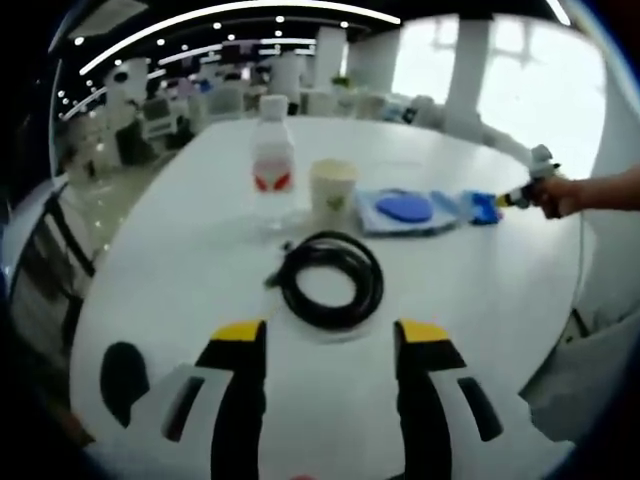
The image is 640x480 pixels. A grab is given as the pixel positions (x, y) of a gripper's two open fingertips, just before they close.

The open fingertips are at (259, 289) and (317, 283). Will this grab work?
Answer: Yes

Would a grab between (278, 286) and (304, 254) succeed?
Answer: No

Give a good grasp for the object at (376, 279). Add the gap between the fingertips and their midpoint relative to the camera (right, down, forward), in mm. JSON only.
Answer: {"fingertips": [[331, 273], [380, 257]], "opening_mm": 68, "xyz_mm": [35, 36, 244]}

